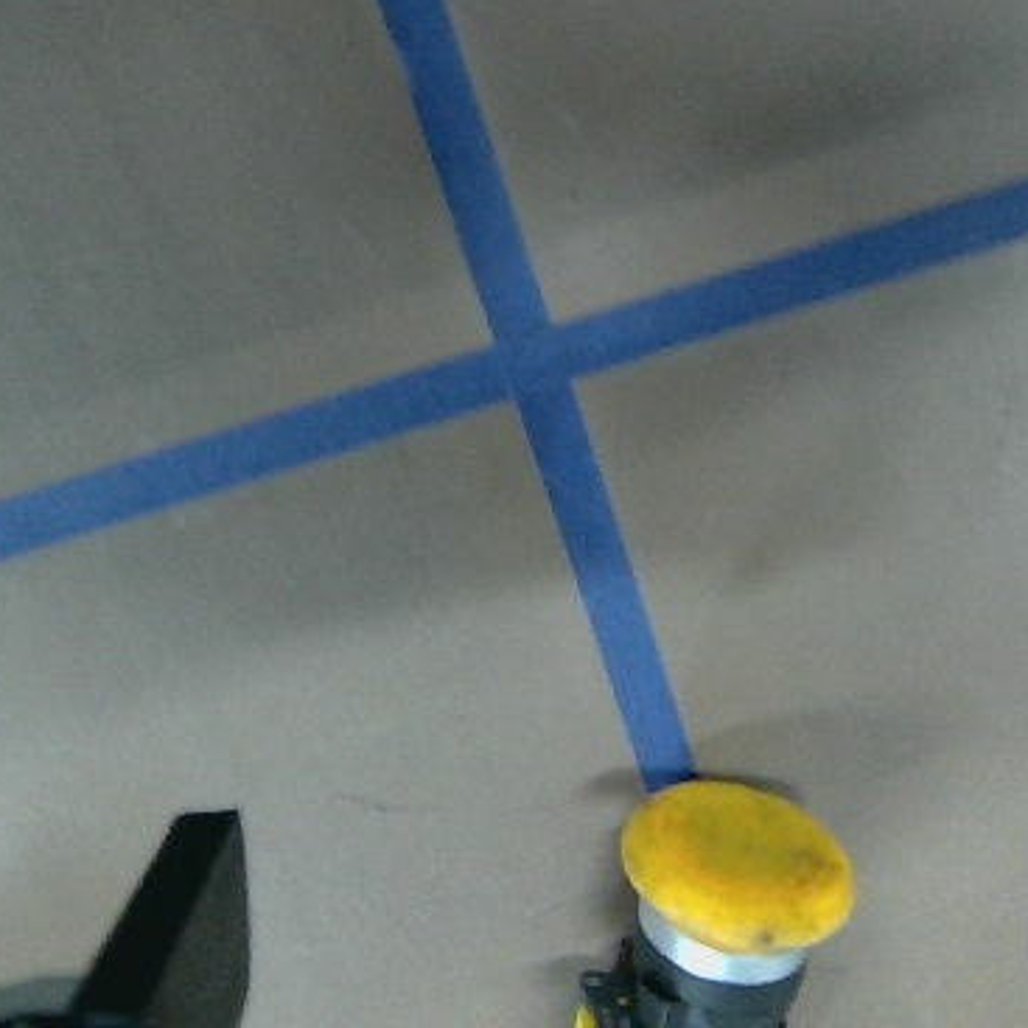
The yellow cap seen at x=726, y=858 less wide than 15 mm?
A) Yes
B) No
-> B) No
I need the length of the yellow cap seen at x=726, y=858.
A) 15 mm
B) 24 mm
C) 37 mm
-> C) 37 mm
